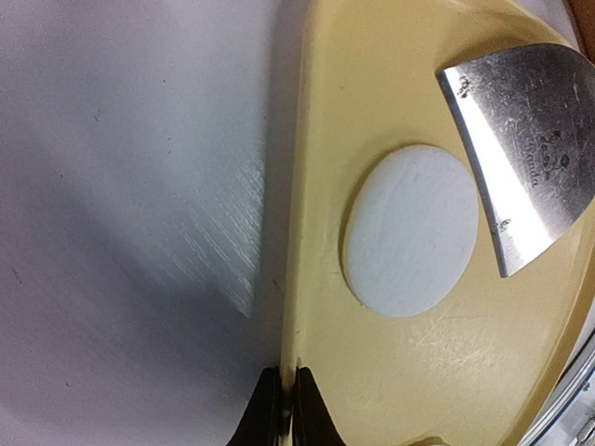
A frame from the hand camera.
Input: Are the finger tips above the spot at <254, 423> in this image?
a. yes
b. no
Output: a
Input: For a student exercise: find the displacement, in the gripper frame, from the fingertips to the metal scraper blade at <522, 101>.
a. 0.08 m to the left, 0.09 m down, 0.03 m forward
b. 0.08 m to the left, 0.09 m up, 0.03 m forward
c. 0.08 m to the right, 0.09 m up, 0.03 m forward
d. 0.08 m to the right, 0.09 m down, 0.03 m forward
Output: c
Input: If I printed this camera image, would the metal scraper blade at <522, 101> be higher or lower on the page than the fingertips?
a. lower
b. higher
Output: b
